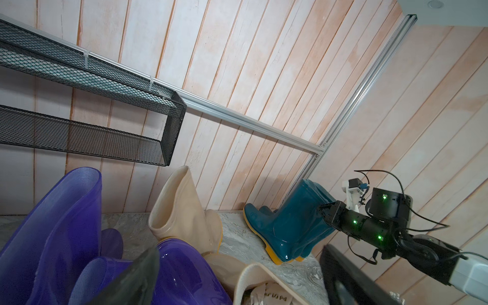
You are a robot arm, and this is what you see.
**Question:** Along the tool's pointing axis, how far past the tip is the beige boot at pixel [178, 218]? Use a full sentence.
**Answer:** The approach depth from the fingertips to the beige boot at pixel [178, 218] is about 16.4 centimeters.

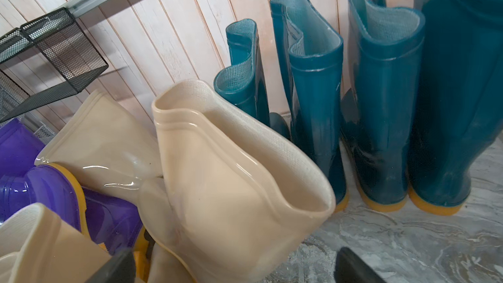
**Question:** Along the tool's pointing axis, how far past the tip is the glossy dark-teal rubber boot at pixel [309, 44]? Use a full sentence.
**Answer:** The approach depth from the fingertips to the glossy dark-teal rubber boot at pixel [309, 44] is about 14.4 centimeters.

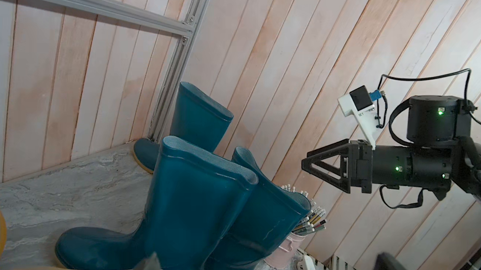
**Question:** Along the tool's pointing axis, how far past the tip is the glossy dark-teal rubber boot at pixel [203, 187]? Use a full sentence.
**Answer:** The approach depth from the fingertips to the glossy dark-teal rubber boot at pixel [203, 187] is about 24.3 centimeters.

